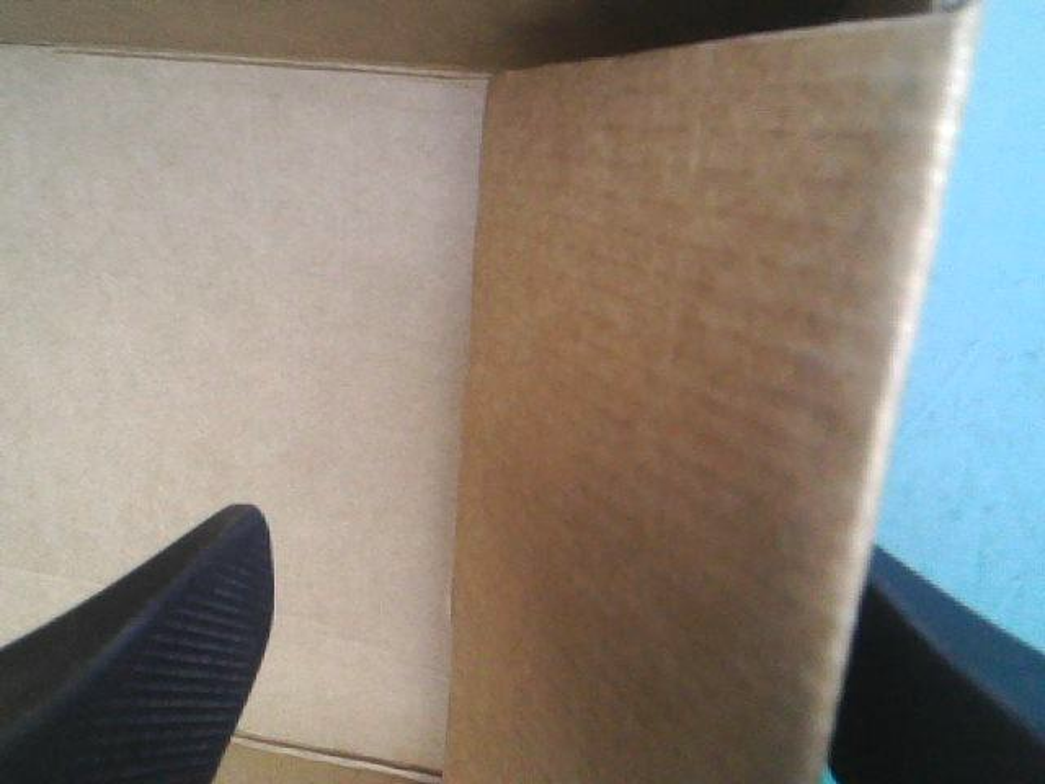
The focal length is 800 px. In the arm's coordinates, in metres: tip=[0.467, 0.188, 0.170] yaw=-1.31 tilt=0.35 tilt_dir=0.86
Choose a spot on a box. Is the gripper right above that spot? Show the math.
Box: at (252, 216)
Where the gripper would land: (589, 460)
Gap right in the picture ≈ -0.088 m
Gap up in the picture ≈ 0.060 m
Picture right, in the arm's axes = (cos(yaw), sin(yaw)) = (cos(-1.31), sin(-1.31)) = (0.258, -0.966)
Picture up, in the arm's axes = (-sin(yaw), cos(yaw)) = (0.966, 0.258)
Move = gap right * picture right + gap up * picture up = -0.088 * (0.258, -0.966) + 0.060 * (0.966, 0.258) = (0.035, 0.100) m
Target = tip + move = (0.467, 0.188) + (0.035, 0.100) = (0.502, 0.288) m
Distance to move = sqrt(0.035^2 + 0.100^2) = 0.106 m
Lined up (within 0.02 m)? 0.106 >= 0.02, so no
